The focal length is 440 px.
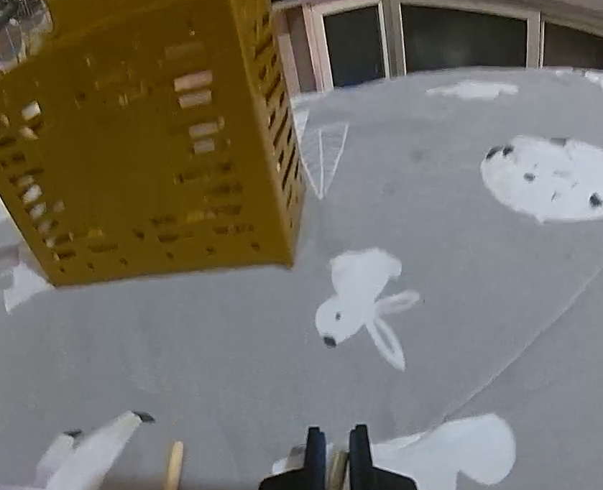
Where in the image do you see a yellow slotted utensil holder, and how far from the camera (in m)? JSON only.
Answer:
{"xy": [146, 154], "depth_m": 0.182}

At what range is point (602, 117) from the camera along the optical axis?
0.289 m

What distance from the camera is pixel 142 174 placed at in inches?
7.40

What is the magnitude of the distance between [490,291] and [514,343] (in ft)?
0.092

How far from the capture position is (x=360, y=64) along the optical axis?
4.556ft

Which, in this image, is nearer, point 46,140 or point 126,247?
point 46,140

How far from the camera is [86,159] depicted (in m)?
0.184

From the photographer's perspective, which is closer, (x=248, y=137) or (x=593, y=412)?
(x=593, y=412)

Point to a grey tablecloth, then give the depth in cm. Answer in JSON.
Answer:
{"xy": [583, 355], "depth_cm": 13.9}

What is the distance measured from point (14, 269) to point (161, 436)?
19.8 centimetres

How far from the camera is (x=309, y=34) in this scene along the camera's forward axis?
48.08 inches

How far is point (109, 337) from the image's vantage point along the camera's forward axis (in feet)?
0.639

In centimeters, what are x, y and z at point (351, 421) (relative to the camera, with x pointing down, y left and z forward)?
(5.9, -1.6, 14.0)

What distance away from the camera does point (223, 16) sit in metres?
0.146

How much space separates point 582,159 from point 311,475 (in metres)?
0.262

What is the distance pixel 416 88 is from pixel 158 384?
0.991 ft

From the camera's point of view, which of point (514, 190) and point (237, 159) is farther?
point (514, 190)

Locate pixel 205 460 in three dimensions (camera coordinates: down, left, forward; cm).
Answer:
(7.3, 3.4, 13.7)

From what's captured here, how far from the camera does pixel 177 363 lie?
174 mm
